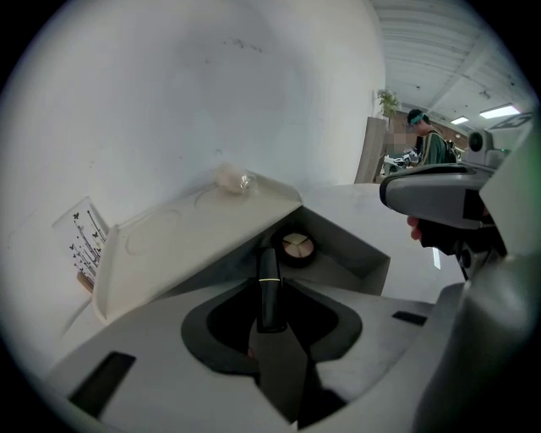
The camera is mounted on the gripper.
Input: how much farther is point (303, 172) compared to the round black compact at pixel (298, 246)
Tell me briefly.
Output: 20.9 cm, approximately.
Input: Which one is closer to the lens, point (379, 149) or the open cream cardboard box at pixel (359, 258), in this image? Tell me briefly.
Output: The open cream cardboard box at pixel (359, 258), by the look of it.
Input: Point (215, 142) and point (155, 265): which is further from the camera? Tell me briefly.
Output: Point (215, 142) is the more distant one.
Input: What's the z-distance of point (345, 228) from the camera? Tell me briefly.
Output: I'd say 12.9 cm.
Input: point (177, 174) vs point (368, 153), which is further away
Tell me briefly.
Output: Point (368, 153) is further.
